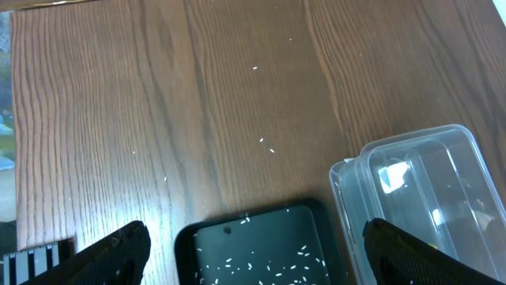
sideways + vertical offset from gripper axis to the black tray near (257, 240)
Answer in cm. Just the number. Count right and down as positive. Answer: (0.3, 18.6)
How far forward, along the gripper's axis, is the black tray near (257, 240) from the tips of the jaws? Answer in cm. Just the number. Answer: 17.1
